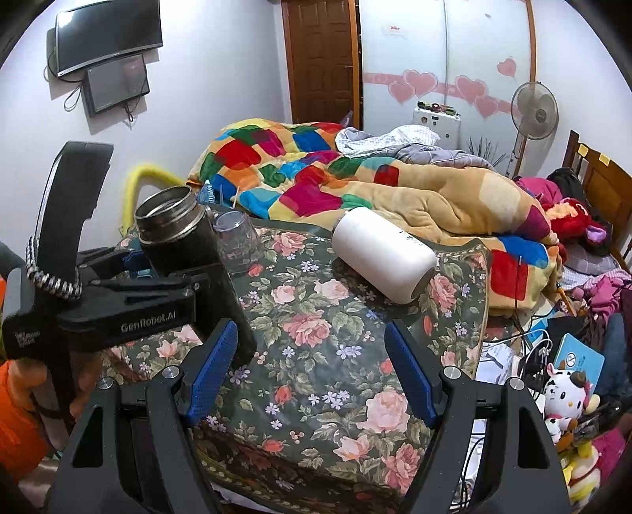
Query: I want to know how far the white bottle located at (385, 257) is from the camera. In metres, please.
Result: 0.273 metres
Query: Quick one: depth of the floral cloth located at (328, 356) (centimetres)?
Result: 26.8 centimetres
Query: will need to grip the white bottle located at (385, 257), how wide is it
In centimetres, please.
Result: 7.7 centimetres
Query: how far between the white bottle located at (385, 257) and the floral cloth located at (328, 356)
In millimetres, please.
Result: 132 millimetres
